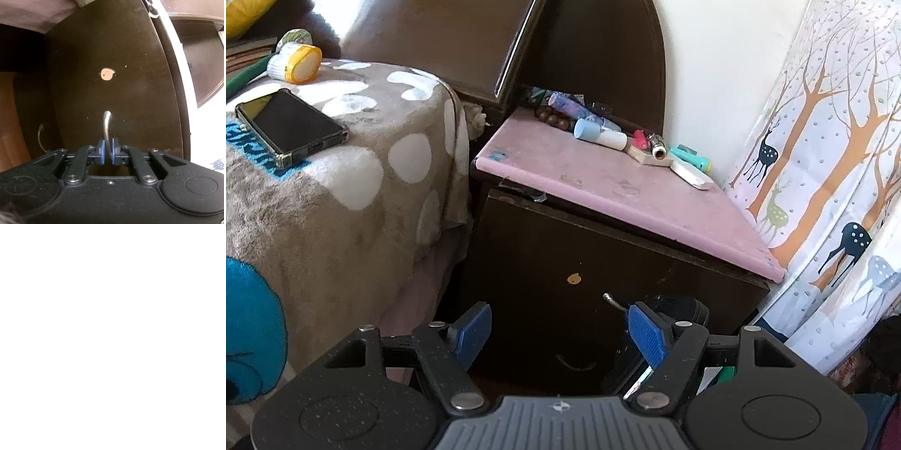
Would pixel [68, 156] be more than 18 centimeters from the camera in this shot? Write 1 for yes and 0 for no.
Answer: 0
Would pixel [180, 164] be more than 5 centimeters from the camera in this shot? Write 1 for yes and 0 for no.
Answer: 1
Would pixel [18, 183] be more than 10 centimeters from the camera in this shot? Write 1 for yes and 0 for no.
Answer: 0
